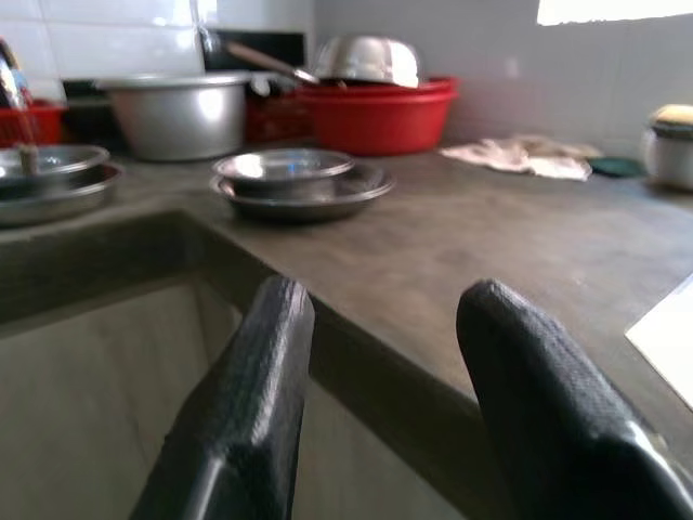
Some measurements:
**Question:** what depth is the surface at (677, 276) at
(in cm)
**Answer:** I'd estimate 32.1 centimetres.

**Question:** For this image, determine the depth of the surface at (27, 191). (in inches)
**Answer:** About 16.4 inches from the camera.

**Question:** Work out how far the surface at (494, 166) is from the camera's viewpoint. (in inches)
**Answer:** Roughly 25.0 inches.

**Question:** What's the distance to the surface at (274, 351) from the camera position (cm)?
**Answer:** Roughly 6.9 centimetres from the viewpoint.

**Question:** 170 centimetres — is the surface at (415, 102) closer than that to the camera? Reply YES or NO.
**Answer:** YES

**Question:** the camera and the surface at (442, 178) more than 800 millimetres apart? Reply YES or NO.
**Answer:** NO

